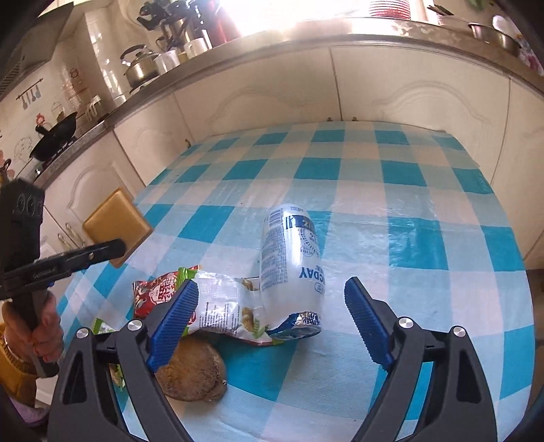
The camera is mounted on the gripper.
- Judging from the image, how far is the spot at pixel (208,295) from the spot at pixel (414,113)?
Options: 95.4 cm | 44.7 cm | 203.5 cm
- 44.7 cm
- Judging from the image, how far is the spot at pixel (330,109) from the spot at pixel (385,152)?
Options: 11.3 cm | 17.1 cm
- 17.1 cm
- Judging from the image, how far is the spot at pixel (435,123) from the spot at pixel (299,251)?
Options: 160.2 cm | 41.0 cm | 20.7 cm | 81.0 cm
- 41.0 cm
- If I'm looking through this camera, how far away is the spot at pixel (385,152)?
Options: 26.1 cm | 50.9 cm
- 26.1 cm
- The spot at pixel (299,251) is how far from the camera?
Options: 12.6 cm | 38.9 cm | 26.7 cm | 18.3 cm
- 12.6 cm
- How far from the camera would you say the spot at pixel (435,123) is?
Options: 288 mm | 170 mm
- 288 mm
